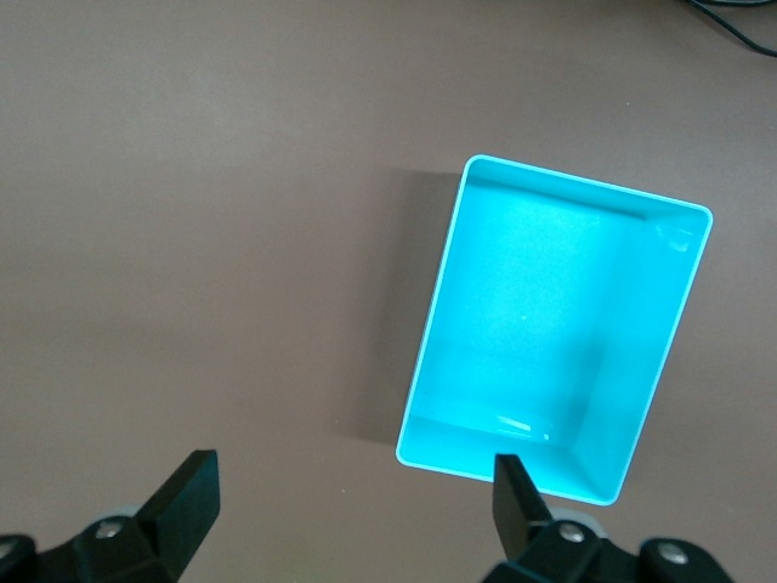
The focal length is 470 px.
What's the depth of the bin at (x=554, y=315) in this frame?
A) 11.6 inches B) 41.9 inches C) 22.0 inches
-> C
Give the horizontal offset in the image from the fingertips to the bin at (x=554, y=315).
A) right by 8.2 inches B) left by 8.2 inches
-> A
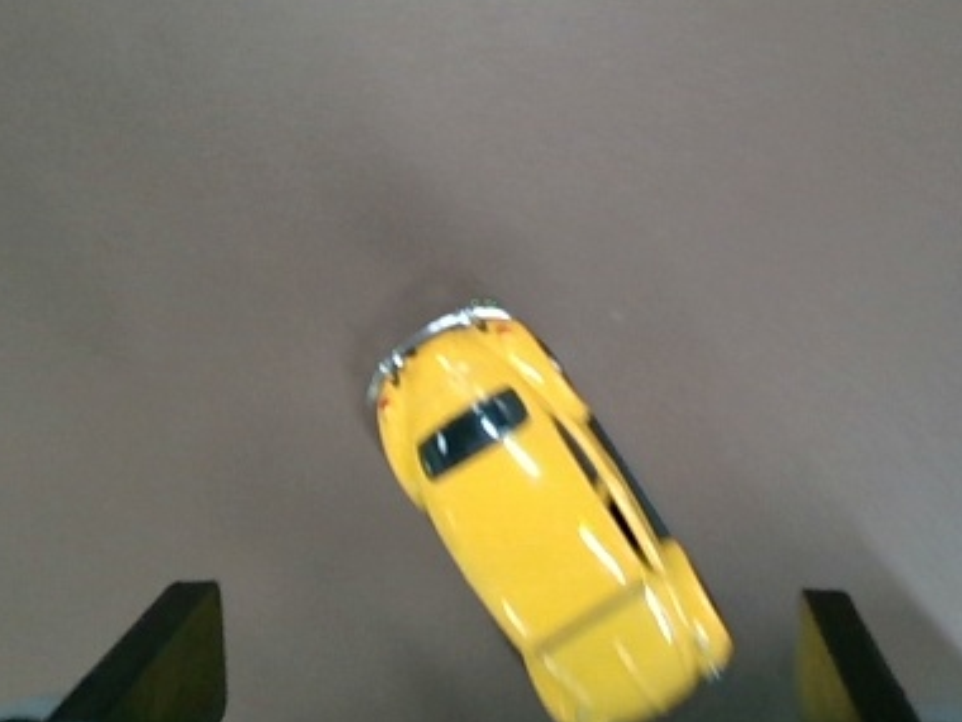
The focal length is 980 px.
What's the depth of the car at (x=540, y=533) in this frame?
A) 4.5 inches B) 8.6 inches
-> B
